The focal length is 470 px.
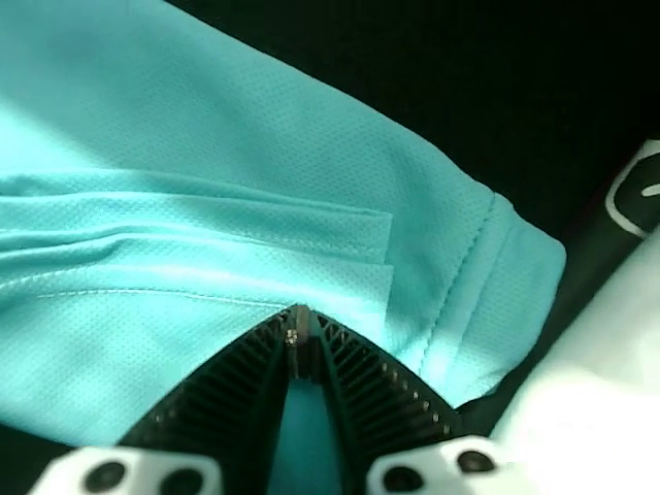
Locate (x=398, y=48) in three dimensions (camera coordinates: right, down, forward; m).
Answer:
(0.021, -0.054, 0.133)

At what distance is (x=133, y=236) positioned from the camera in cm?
12.8

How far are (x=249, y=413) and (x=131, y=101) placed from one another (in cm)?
8.5

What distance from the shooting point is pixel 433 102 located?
0.450 ft

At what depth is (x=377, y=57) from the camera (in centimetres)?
13.3

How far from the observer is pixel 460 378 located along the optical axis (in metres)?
0.130

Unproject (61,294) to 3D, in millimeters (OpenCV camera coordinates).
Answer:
(-72, 15, 128)

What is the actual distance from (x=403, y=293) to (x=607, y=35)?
0.316 ft

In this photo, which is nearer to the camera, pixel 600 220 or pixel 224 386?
pixel 224 386

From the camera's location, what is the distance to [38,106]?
0.395ft

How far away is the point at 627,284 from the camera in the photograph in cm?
10.8

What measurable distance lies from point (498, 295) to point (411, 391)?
0.048 m

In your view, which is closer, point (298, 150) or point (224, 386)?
point (224, 386)

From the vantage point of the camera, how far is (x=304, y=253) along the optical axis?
0.429 feet

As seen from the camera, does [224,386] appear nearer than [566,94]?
Yes

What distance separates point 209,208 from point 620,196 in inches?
4.46

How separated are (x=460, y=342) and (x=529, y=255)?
0.101ft

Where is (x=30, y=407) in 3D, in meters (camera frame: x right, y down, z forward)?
(-0.080, 0.045, 0.127)

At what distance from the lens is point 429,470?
0.072 m

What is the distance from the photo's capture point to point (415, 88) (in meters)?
0.136

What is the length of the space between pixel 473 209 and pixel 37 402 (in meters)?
0.129
